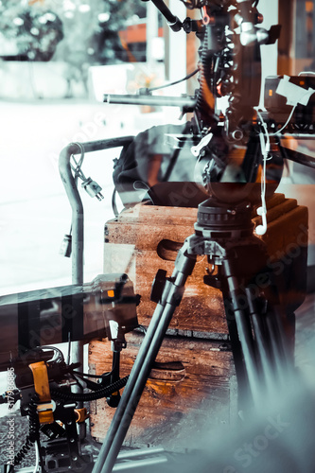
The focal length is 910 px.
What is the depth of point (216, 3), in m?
1.862
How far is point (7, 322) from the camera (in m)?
1.940
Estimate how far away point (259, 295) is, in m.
1.881
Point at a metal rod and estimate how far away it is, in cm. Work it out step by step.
Location: (78, 221)
Endpoints: (81, 437), (87, 142)
Span in pixels = √((87 − 81)² + (437 − 142)²) = 295 px
Actual span ≈ 77.6 cm
Distance = focal length × actual span ÷ span in pixels = 910 × 77.6 ÷ 295 = 239.4 cm
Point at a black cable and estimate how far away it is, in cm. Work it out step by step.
Location: (90, 394)
Endpoints: (53, 396), (125, 385)
Span in pixels = √((125 − 53)² + (396 − 385)²) = 73 px
Actual span ≈ 16.4 cm
Distance = focal length × actual span ÷ span in pixels = 910 × 16.4 ÷ 73 = 204.4 cm
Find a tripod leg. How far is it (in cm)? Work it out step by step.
Location: (242, 331)
Endpoints: (227, 259), (257, 401)
Span in pixels = √((257 − 227)² + (401 − 259)²) = 145 px
Actual span ≈ 29.8 cm
Distance = focal length × actual span ÷ span in pixels = 910 × 29.8 ÷ 145 = 187.0 cm
